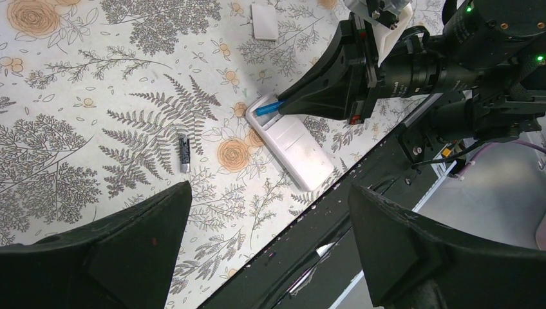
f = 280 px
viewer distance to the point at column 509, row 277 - 0.050 meters
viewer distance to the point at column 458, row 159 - 0.511 meters
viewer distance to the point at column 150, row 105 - 0.301 meters
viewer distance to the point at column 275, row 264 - 0.342 meters
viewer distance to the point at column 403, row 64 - 0.255 meters
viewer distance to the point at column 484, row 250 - 0.062 meters
